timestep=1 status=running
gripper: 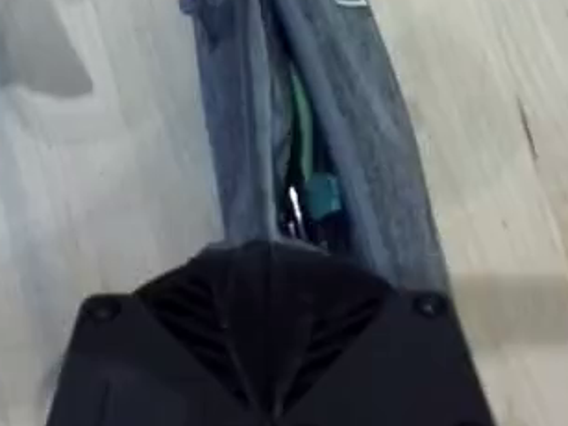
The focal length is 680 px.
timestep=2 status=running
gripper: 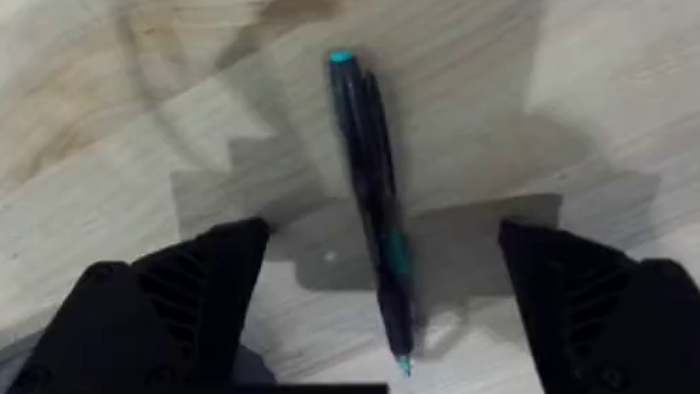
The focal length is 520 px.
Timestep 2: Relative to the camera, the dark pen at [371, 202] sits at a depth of 192 millimetres.
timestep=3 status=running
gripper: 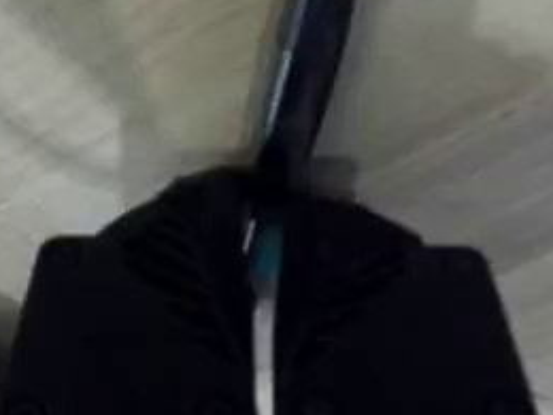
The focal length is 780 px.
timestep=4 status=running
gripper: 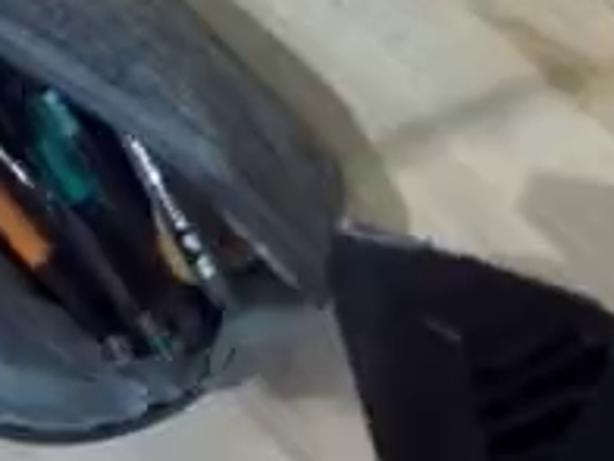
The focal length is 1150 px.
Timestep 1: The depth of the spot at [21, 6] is 328 millimetres.
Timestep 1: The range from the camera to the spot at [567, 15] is 321 millimetres.
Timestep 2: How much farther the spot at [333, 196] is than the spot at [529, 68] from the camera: 28 millimetres.
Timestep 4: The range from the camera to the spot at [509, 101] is 338 millimetres.
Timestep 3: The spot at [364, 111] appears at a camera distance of 196 millimetres.
